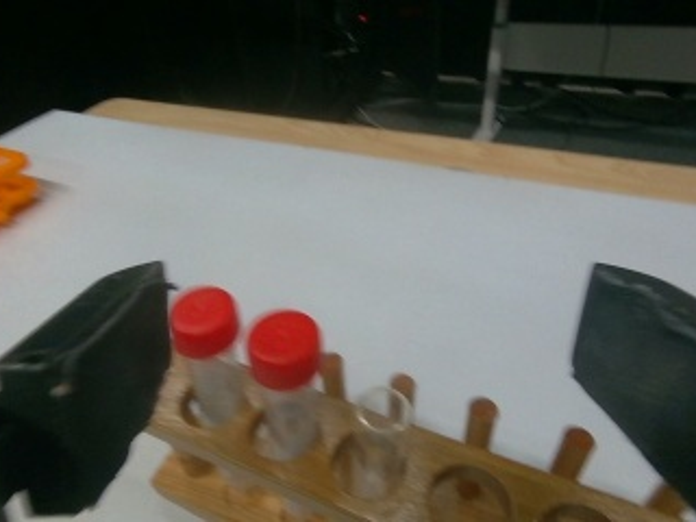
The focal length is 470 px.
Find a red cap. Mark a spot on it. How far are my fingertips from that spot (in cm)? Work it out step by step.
Where the fingertips would meet: at (360, 288), depth ≈ 11.2 cm
Red cap: at (283, 338), depth ≈ 12.5 cm
Ahead = object depth - fingertip depth = 12.5 - 11.2 = 1.3 cm
Right of the fingertips ≈ -1.9 cm
Down from the fingertips ≈ 1.4 cm
Distance = √(ahead² + right² + down²) = √(1.3² + (-1.9)² + 1.4²) = 2.7 cm
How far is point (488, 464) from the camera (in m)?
0.141
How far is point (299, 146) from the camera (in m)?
0.493
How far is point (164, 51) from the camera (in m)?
1.574
